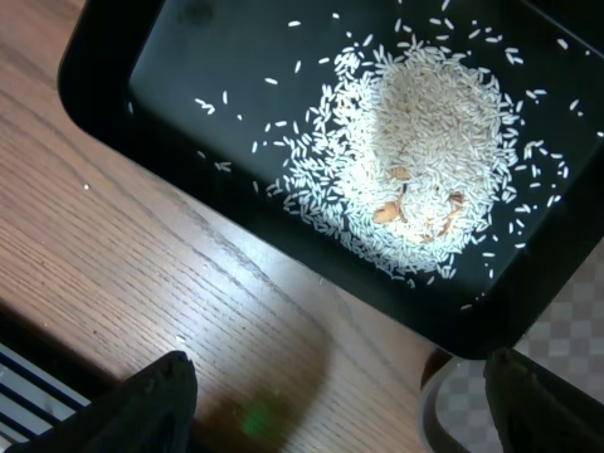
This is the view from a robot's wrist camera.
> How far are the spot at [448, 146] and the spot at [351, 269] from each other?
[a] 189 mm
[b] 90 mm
[b] 90 mm
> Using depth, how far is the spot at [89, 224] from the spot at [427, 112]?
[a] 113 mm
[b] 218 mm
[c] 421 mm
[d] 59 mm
[b] 218 mm
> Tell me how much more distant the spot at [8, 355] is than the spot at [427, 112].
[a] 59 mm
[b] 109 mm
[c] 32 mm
[a] 59 mm
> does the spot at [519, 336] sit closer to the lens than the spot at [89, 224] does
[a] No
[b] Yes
[b] Yes
